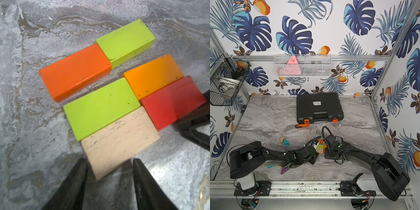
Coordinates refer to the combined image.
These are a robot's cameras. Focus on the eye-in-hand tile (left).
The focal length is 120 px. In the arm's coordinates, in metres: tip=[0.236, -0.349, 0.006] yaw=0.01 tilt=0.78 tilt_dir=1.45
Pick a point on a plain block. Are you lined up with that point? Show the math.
Plain block: pixel (119, 138)
Going straight down, the gripper lands at: (110, 165)
Offset right in the picture ≈ 0.005 m
Offset up in the picture ≈ 0.020 m
Picture right, in the arm's axes = (cos(yaw), sin(yaw)) = (cos(0.01), sin(0.01)) = (1.000, 0.010)
Picture up, in the arm's axes = (-sin(yaw), cos(yaw)) = (-0.010, 1.000)
Move = offset right × picture right + offset up × picture up = 0.005 × (1.000, 0.010) + 0.020 × (-0.010, 1.000) = (0.005, 0.020) m
Target = tip + move = (0.236, -0.349) + (0.005, 0.020) = (0.241, -0.329) m
Distance to move = √(0.005² + 0.020²) = 0.021 m
Lined up (within 0.02 m)? 0.021 ≥ 0.02, so no
